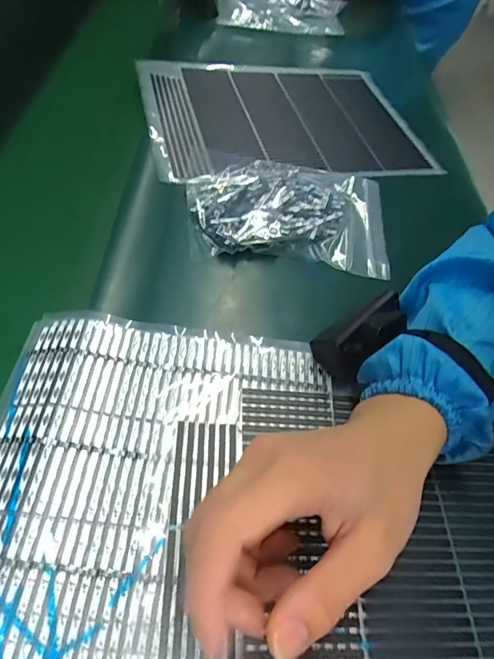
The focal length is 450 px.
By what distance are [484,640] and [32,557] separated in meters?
0.24

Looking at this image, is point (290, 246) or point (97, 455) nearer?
point (97, 455)

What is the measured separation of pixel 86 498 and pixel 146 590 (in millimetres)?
58

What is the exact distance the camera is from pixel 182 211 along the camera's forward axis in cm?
40.4

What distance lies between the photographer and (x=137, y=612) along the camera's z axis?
224 millimetres

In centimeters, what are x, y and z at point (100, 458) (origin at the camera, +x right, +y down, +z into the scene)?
(-8.6, 7.6, 26.4)

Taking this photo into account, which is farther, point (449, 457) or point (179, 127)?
point (179, 127)

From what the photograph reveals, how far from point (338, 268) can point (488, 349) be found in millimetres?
145

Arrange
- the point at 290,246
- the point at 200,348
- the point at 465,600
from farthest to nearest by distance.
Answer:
the point at 290,246, the point at 200,348, the point at 465,600

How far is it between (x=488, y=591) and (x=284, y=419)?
14.9 cm

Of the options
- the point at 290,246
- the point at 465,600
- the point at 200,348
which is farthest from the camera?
the point at 290,246

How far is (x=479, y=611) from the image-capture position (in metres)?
0.25

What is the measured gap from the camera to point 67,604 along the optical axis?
0.22m

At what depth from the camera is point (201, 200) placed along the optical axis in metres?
0.41

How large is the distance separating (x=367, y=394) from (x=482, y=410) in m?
0.07

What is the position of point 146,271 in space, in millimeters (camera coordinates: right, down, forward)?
(-88, -51, 396)

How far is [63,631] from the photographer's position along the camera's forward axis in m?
0.21

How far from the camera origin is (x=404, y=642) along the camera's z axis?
233 mm

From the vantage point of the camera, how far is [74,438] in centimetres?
26.6

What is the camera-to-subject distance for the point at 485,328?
28.9 cm

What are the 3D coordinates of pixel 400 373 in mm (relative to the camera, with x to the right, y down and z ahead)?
(92, 26, 269)

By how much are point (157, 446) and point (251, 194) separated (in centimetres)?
24.6

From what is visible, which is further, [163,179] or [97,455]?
[163,179]
